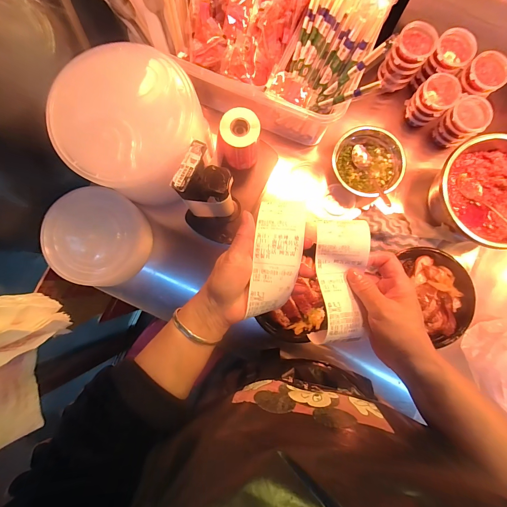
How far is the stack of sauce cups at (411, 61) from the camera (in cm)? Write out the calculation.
Edges: (431, 26), (380, 92)
True size: about 15.7 cm
Size in the image = sqrt((431 - 380)^2 + (92 - 26)^2) = 83 px
Focal length: about 290 px
Depth = focal length * true size / size in the image = 290 * 15.7 / 83 = 54.9 cm
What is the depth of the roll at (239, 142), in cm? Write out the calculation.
Edges: (243, 107), (235, 169)
True size: about 10.7 cm
Size in the image = sqrt((243 - 235)^2 + (169 - 107)^2) = 63 px
Depth = focal length * true size / size in the image = 290 * 10.7 / 63 = 49.3 cm
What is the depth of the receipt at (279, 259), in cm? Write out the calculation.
Edges: (283, 201), (270, 311)
True size: about 12.7 cm
Size in the image = sqrt((283 - 270)^2 + (311 - 201)^2) = 111 px
Depth = focal length * true size / size in the image = 290 * 12.7 / 111 = 33.2 cm
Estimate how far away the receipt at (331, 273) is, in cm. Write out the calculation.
Edges: (343, 220), (336, 341)
True size: about 12.8 cm
Size in the image = sqrt((343 - 336)^2 + (341 - 220)^2) = 121 px
Depth = focal length * true size / size in the image = 290 * 12.8 / 121 = 30.7 cm
